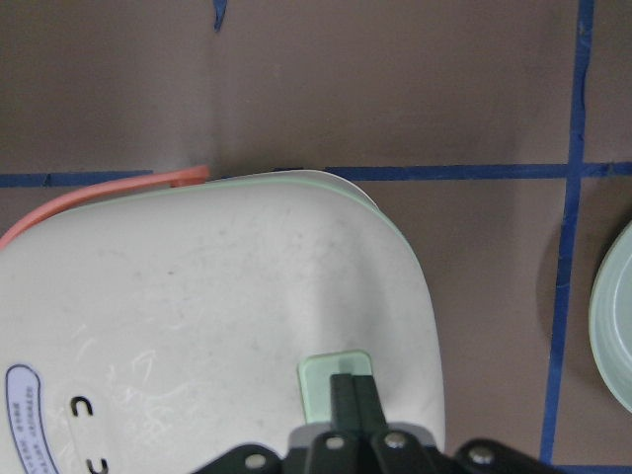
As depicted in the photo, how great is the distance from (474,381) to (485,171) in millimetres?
162

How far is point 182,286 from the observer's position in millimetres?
156

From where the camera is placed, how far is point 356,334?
158 millimetres

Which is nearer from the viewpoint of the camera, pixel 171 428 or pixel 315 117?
pixel 171 428

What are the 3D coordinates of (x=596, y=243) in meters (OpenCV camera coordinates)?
(0.198, 0.007, 0.328)

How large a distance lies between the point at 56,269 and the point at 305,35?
228 millimetres

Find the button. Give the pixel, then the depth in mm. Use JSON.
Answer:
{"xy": [319, 380], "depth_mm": 158}

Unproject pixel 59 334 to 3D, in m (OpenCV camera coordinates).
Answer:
(-0.093, 0.035, 0.161)

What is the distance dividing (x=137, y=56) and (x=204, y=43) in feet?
0.162

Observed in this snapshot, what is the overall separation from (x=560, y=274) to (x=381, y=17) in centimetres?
22.3

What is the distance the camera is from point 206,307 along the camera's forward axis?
15.6 centimetres

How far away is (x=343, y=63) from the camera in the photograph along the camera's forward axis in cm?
31.4

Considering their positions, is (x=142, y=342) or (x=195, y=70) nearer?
(x=142, y=342)

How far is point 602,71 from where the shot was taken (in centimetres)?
30.6

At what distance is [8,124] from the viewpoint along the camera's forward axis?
0.336m

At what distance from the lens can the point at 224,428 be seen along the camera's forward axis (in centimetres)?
16.3

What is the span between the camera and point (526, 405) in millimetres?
356

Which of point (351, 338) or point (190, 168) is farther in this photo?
point (190, 168)
